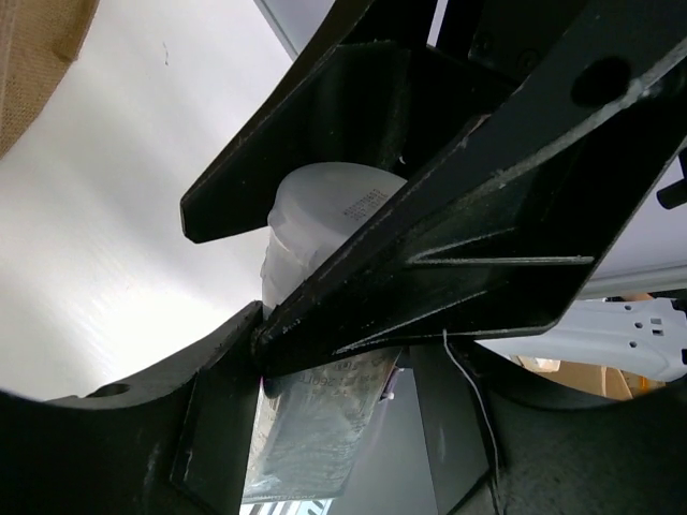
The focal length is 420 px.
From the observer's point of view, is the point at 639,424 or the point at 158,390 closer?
the point at 639,424

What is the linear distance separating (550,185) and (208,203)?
0.087m

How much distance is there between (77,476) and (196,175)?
0.389 m

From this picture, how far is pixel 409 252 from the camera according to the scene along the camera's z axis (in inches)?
3.29

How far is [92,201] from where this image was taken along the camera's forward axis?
1.078 feet

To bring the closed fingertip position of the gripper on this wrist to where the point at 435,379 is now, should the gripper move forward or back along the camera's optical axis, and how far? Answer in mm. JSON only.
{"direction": "back", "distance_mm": 36}

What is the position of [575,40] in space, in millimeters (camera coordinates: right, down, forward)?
(41, -39, 74)

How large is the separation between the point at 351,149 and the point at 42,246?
277 millimetres

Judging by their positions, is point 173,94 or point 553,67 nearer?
point 553,67

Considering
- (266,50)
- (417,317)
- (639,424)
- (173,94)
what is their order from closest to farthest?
(639,424), (417,317), (173,94), (266,50)

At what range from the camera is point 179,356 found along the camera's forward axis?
0.095 meters

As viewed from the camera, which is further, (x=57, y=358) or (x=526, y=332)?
(x=57, y=358)

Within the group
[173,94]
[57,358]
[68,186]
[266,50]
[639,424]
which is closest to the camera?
[639,424]

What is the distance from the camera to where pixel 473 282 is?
0.351ft

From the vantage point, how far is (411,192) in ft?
0.266

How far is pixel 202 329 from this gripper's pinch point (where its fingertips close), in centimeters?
26.4

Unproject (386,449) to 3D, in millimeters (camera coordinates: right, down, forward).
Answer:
(53, 238, 527)

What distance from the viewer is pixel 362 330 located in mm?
93

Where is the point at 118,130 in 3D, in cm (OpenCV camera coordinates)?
(-19.4, -11.2, 35.5)

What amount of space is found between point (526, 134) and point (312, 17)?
56.7 cm

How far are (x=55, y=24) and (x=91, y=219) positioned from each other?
134 mm

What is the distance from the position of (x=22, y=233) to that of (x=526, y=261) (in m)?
0.331

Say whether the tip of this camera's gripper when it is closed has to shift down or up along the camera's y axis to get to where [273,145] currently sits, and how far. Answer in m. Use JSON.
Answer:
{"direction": "up", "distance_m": 0.051}

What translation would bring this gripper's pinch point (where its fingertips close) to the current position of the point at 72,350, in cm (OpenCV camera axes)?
(-19.4, 4.5, 14.9)

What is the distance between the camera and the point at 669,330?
1.160ft

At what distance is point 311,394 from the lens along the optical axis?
121mm

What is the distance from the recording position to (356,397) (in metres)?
0.127
